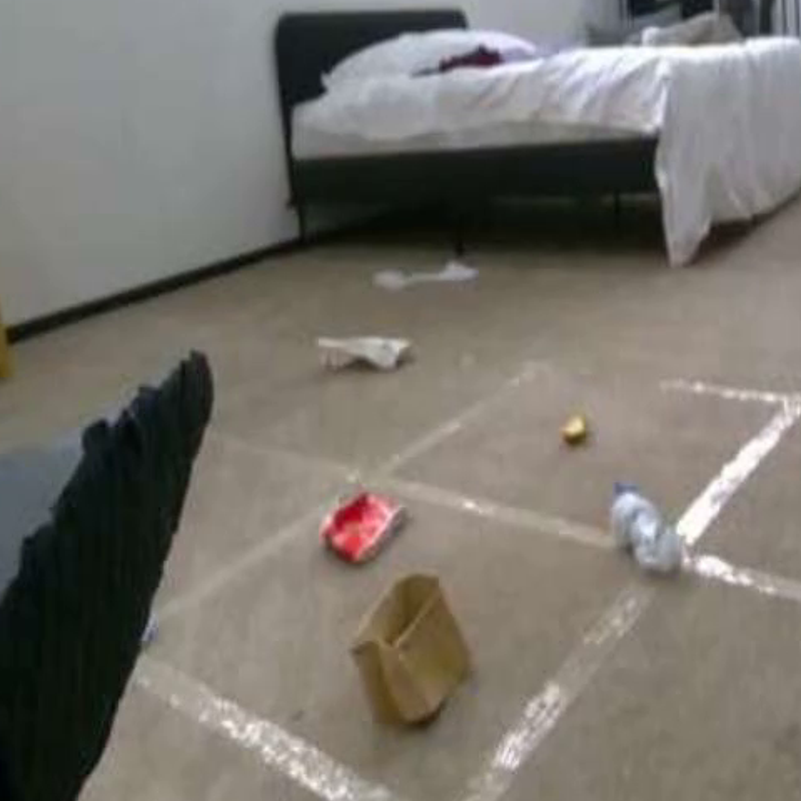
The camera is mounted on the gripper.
Question: Give me the width of the paper bag at (409, 648), please. Reply in plain English.
Answer: For the paper bag at (409, 648), the width is 0.127 metres.

Question: How much distance separates the camera from the small red packet at (364, 523)? Reply in plain English.
Answer: Along the camera's viewing axis, the small red packet at (364, 523) is 1.307 metres out.

Question: Please determine how far apart the paper bag at (409, 648) and the small red packet at (364, 523) are. Reply in plain English.
Answer: The straight-line distance between the paper bag at (409, 648) and the small red packet at (364, 523) is 0.381 metres.

